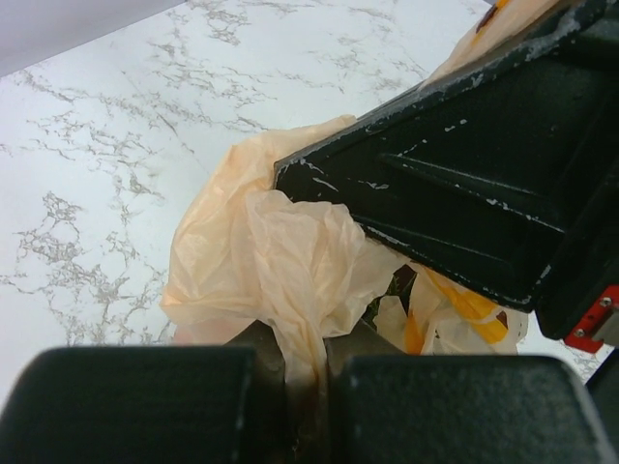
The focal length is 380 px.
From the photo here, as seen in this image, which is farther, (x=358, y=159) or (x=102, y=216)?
(x=102, y=216)

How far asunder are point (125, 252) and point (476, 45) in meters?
0.372

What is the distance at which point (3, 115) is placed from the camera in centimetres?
46.3

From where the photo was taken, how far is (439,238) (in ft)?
0.358

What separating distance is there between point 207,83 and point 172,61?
2.73 inches

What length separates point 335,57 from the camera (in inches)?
20.50

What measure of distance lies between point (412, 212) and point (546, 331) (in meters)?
0.045

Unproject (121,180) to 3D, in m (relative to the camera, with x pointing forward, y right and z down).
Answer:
(0.419, -0.215, -0.059)

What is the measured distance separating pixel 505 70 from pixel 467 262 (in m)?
0.050

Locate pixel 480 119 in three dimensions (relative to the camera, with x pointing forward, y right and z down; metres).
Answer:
(0.090, 0.039, -0.027)

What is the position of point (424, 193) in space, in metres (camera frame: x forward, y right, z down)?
(0.104, 0.030, -0.011)

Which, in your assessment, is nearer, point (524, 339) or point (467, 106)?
point (467, 106)

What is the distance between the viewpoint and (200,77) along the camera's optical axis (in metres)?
0.498

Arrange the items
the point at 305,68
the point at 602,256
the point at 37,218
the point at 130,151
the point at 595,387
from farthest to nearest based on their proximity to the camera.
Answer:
1. the point at 305,68
2. the point at 130,151
3. the point at 37,218
4. the point at 595,387
5. the point at 602,256

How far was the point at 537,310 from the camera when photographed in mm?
97

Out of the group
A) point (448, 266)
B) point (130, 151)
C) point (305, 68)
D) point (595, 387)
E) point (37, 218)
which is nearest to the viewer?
point (448, 266)

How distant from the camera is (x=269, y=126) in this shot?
0.459 meters

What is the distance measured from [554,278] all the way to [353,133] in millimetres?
62

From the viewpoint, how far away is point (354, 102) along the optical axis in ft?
1.574

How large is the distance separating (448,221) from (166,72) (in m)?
0.509

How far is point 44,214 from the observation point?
0.397 m

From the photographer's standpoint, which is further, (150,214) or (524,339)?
(150,214)

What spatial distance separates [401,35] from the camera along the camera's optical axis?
21.55 inches
